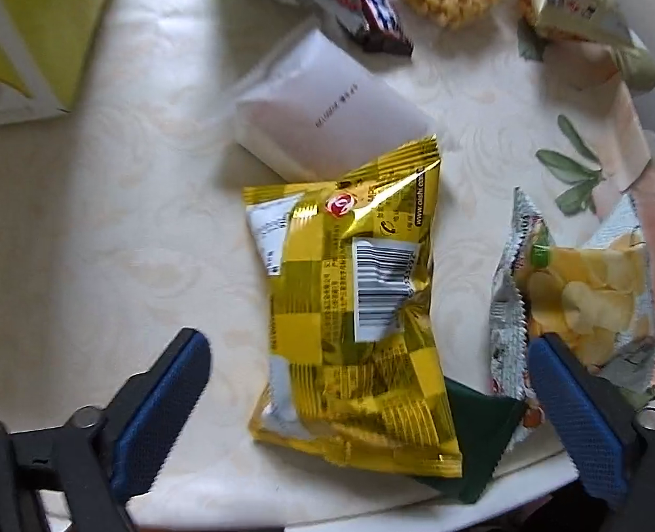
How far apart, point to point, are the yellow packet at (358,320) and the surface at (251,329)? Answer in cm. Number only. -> 6.3
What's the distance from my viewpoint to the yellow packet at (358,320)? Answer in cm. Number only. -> 13.4
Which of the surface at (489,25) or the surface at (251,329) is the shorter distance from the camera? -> surface at (251,329)
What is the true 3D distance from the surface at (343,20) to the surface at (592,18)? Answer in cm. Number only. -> 18.7
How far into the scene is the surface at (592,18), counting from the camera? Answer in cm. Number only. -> 20.4
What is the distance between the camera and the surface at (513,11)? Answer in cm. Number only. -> 25.0
